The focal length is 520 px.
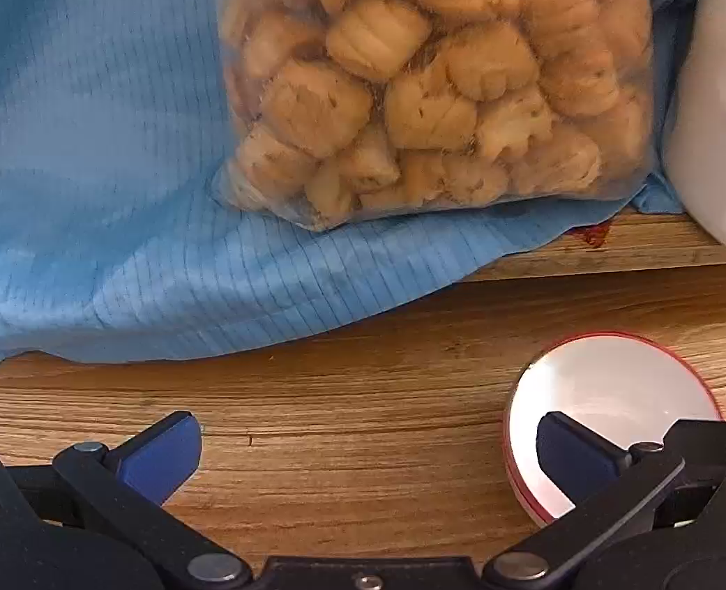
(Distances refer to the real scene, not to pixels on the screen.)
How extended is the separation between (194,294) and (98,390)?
0.105m

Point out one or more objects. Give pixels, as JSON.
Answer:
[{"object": "clear plastic bag", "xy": [432, 19]}]

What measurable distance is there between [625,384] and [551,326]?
0.212 feet

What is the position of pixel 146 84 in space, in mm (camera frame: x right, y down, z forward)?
(-103, -99, 218)

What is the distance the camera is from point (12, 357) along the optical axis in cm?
25.8

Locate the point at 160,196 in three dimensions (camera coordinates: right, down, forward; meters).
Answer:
(-0.092, -0.045, 0.223)

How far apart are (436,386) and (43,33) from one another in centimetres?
25.6

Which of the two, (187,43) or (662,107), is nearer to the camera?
(662,107)

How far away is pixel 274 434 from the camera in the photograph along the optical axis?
0.222m

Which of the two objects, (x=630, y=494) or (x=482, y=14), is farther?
(x=482, y=14)

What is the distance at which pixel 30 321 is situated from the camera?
0.194m

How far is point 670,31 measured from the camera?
16.7 centimetres

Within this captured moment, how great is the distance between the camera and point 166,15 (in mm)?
203

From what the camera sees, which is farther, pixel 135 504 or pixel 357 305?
pixel 357 305

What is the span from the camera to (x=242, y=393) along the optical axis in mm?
237

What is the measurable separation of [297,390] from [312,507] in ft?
0.189

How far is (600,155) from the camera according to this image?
0.548ft

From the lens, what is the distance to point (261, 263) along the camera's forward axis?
0.189 meters
